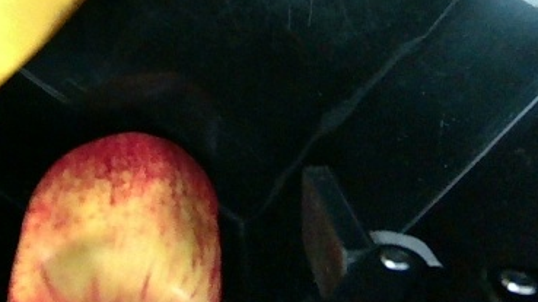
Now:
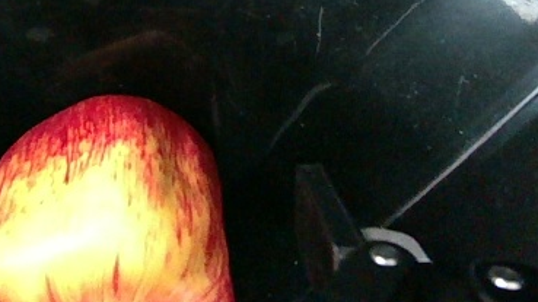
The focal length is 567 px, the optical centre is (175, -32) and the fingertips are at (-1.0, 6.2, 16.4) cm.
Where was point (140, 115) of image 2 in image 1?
[171, 159]
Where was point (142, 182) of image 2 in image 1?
[172, 217]
